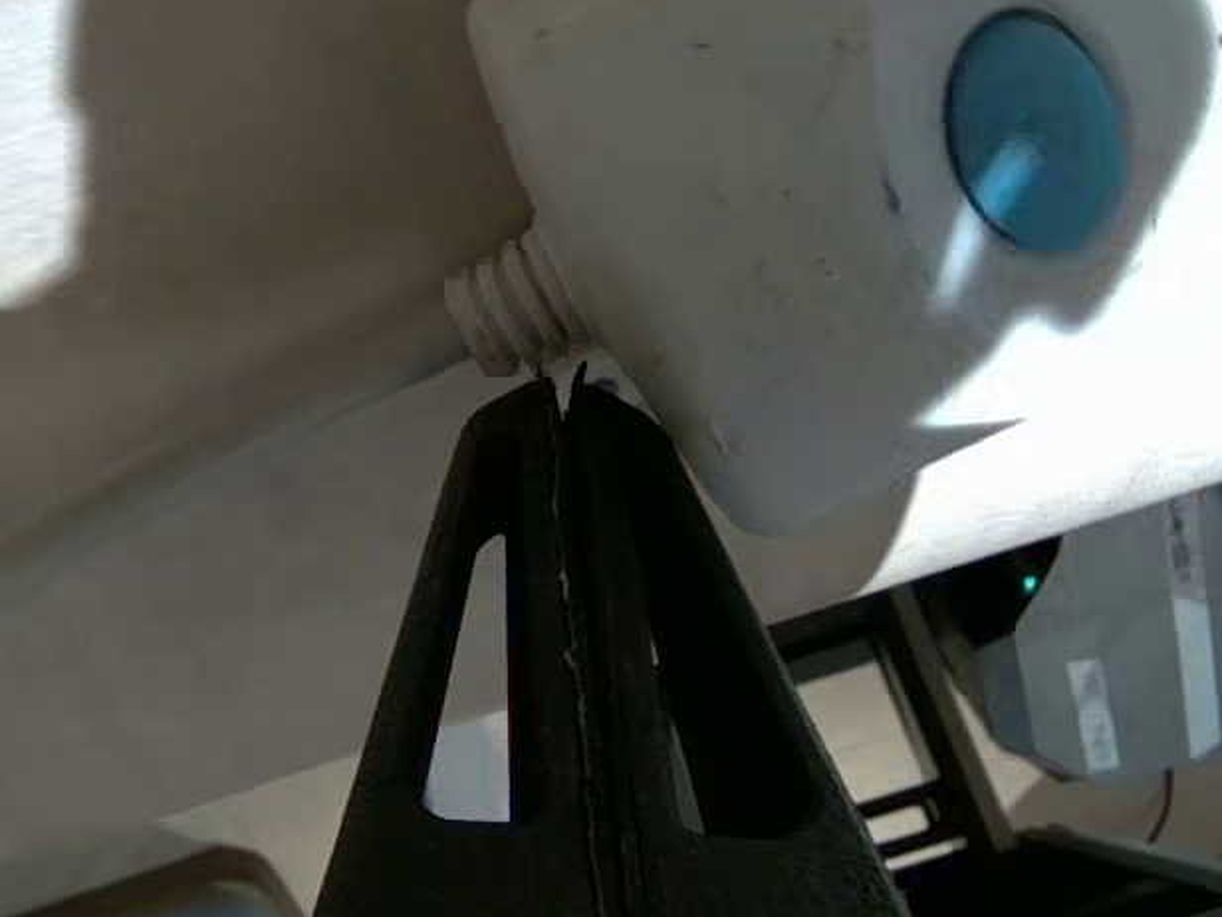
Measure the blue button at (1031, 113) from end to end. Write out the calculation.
Actual size ≈ 2.1 cm
Opposite edges: (1018, 10), (1050, 252)
Size in pixels = √((1050 - 1018)² + (252 - 10)²) = 244 px
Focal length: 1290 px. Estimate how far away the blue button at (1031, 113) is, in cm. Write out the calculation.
Distance from the camera = focal length × actual size / size in pixels = 1290 × 2.1 / 244 = 11.1 cm
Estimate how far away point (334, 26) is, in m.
0.123
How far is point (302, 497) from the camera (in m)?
0.147
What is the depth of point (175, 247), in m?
0.132
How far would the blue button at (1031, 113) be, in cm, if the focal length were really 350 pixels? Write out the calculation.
Distance from the camera = focal length × actual size / size in pixels = 350 × 2.1 / 244 = 3.0 cm
